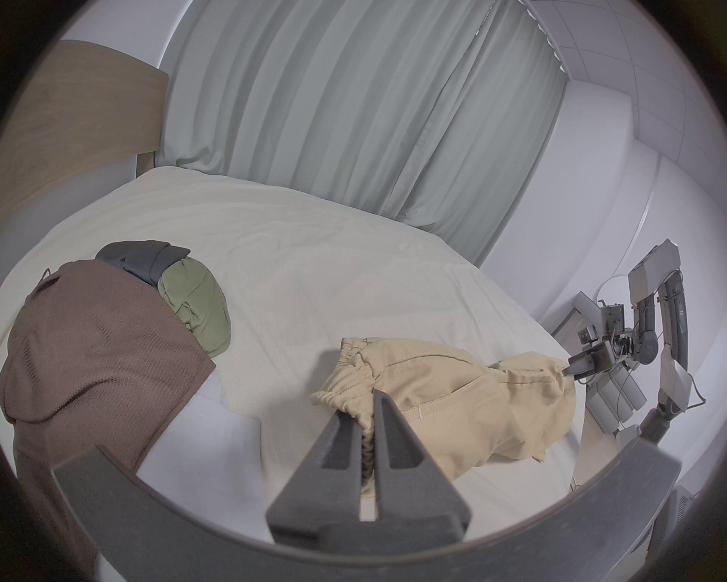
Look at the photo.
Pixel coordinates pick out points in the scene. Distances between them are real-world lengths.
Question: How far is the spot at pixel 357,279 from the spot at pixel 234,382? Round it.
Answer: 31 cm.

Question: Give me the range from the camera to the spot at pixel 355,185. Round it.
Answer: 113 cm.

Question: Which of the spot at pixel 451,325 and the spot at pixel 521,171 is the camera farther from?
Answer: The spot at pixel 521,171.

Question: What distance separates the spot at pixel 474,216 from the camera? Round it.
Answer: 156 cm.

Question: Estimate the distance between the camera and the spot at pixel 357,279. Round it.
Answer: 44 cm.

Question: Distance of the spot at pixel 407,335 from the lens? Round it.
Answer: 35 cm.

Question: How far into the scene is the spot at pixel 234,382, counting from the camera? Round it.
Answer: 17 cm.

